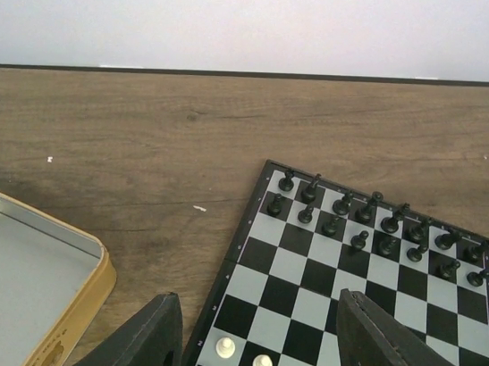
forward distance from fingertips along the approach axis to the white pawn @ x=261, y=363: 12.7 cm
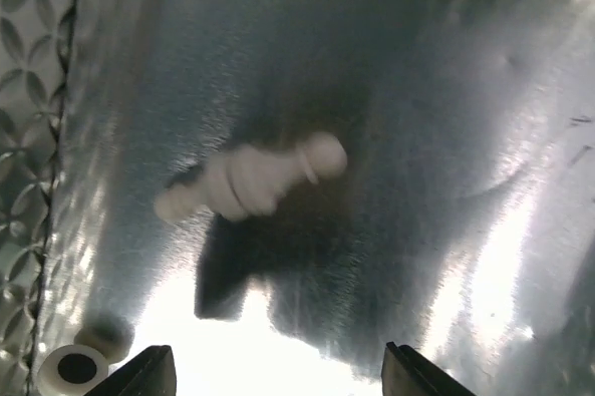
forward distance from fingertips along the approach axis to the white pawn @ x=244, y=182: 2.6 cm
